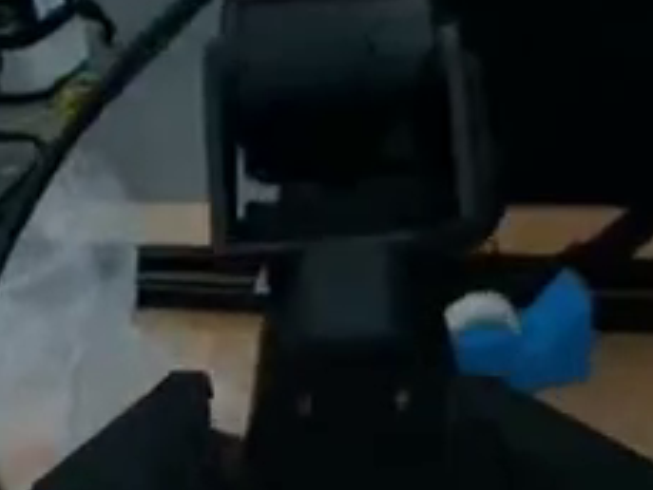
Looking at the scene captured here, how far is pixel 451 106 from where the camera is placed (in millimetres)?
270

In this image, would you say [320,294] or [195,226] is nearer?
[320,294]

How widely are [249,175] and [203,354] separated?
45.7cm

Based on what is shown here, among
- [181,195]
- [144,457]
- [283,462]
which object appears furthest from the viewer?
[181,195]

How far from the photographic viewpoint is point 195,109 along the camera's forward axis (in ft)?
10.337

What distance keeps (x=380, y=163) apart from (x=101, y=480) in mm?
209

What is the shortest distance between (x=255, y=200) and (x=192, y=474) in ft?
0.667

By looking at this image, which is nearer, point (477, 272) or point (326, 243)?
point (326, 243)

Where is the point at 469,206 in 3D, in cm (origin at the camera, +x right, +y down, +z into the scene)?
(3.9, -1.1, 26.4)

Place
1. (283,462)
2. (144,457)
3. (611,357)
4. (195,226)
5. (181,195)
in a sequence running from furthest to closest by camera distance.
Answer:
(181,195) → (195,226) → (611,357) → (283,462) → (144,457)

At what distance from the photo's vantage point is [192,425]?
0.089 metres

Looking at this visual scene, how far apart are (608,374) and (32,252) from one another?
441mm

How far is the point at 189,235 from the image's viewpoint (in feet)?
2.888

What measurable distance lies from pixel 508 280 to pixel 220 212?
457mm

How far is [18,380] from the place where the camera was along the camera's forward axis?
611 mm

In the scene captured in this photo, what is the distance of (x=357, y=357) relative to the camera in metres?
0.220

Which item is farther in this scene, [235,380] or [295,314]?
[235,380]

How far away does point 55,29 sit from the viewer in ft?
11.509

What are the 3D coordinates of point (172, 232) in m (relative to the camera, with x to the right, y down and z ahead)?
(-0.150, -0.012, 0.884)

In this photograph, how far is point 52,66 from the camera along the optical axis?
348.1cm

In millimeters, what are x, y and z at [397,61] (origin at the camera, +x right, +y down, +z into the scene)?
(19, -52, 265)

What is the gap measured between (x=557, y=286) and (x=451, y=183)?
397mm

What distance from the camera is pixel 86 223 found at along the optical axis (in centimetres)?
69.7
